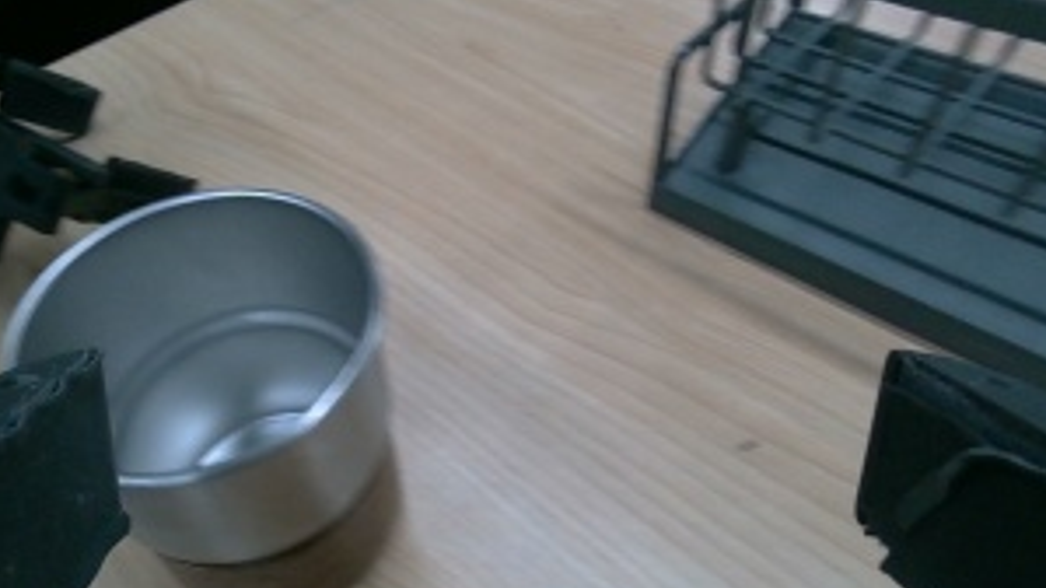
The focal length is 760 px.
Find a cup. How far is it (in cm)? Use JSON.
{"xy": [208, 379], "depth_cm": 20.8}
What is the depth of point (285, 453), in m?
0.13
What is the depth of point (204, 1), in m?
0.43
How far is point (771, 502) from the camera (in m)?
0.20
